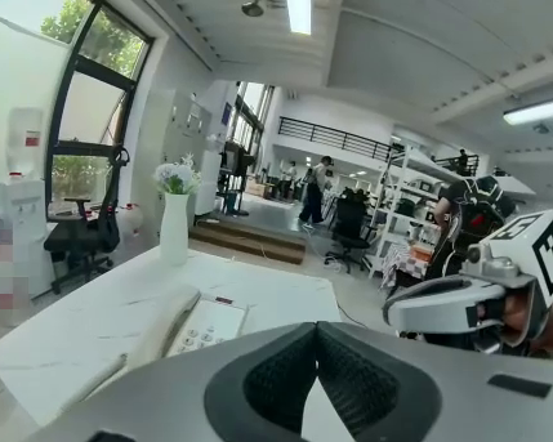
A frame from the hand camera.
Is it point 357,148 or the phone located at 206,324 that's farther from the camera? point 357,148
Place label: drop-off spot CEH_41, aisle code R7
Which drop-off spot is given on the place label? CEH_41
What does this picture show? A wide-angle view from a gripper over a white table in a bright workshop-style office, with people, shelves and office chairs in the background.
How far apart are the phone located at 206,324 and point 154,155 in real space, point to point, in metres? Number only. 2.34
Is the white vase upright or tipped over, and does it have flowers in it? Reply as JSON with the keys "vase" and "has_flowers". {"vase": "upright", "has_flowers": true}
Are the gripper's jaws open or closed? The gripper looks closed, with its tips together.
